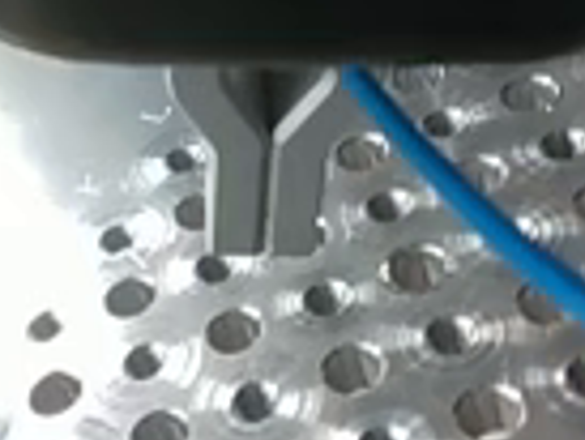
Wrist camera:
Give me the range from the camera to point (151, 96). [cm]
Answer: Around 23.7 centimeters.
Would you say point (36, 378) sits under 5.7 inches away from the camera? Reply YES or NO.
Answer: NO.
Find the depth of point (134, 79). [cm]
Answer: Around 24.3 centimeters.
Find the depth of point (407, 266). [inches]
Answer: Around 7.6 inches.
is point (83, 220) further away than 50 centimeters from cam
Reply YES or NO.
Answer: NO.
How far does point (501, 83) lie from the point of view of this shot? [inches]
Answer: Around 8.5 inches.
